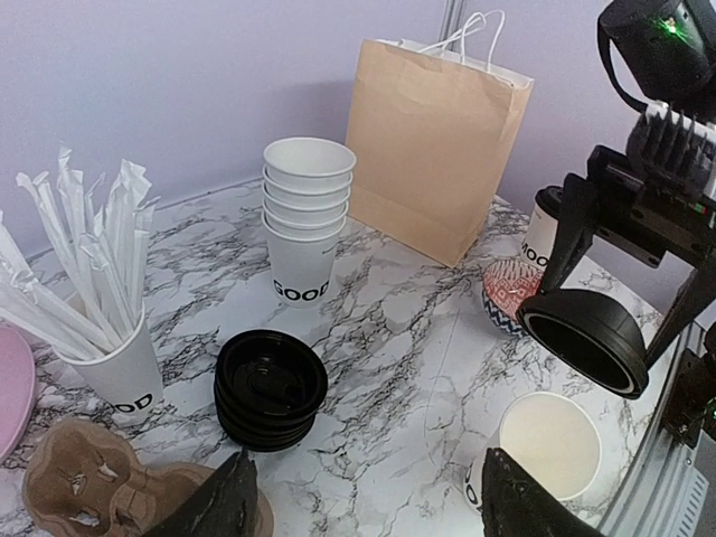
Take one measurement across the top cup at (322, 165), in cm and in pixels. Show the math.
Real size ≈ 8.1 cm
Edges: (266, 165), (354, 165)
Apparent size = 354 - 266 = 88 px
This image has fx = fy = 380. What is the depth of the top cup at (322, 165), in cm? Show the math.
Distance from the camera = focal length · real size / apparent size = 380 · 8.1 / 88 = 35.0 cm
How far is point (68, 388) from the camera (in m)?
0.300
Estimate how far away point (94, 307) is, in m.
0.213
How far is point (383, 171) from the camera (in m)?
0.511
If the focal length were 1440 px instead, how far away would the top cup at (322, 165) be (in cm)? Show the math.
Distance from the camera = focal length · real size / apparent size = 1440 · 8.1 / 88 = 132.5 cm
